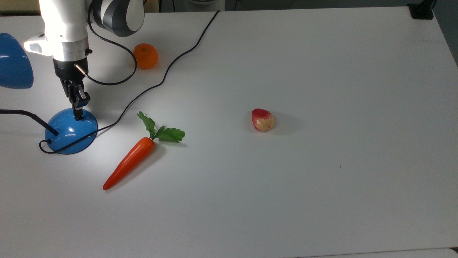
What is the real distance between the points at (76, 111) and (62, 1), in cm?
30.4
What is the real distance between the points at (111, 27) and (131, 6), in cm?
6.4
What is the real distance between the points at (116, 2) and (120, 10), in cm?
1.9
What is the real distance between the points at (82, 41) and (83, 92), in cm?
13.1
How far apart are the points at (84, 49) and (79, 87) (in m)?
0.10
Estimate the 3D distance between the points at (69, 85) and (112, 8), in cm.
22.7
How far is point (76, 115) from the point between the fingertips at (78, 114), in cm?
1.2
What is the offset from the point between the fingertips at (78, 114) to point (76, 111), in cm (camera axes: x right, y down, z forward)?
0.3, -0.7, -1.9
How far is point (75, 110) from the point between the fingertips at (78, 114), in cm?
2.3
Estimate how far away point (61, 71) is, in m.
0.74
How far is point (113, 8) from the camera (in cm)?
68.7
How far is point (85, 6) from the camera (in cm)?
70.6
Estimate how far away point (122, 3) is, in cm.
68.4
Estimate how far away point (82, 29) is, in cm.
70.1
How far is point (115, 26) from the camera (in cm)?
70.3
